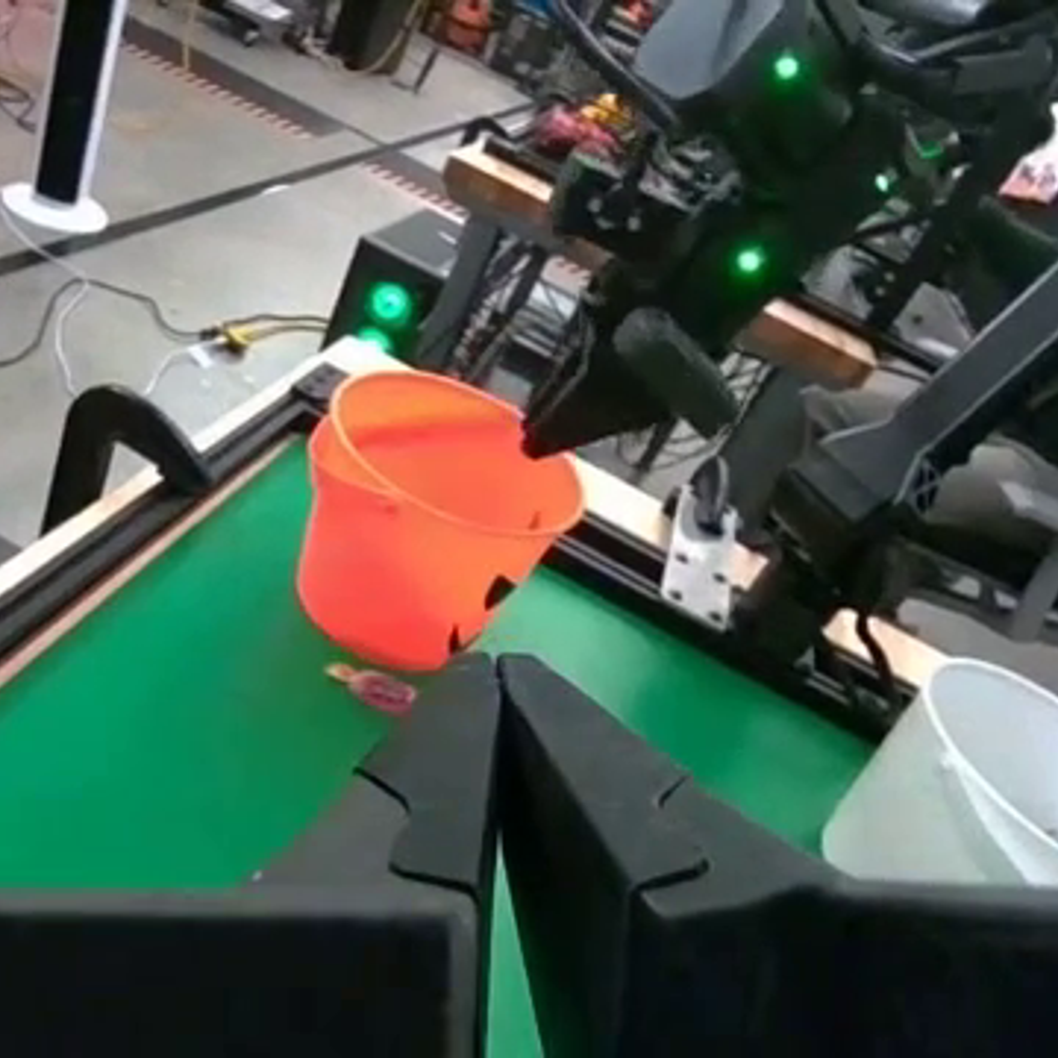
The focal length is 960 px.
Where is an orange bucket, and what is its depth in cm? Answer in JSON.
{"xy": [407, 501], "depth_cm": 44.4}
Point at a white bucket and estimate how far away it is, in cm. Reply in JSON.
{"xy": [950, 821], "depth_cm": 44.3}
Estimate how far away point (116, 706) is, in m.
0.435
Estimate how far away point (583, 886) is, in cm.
7.0
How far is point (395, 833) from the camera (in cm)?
6.5
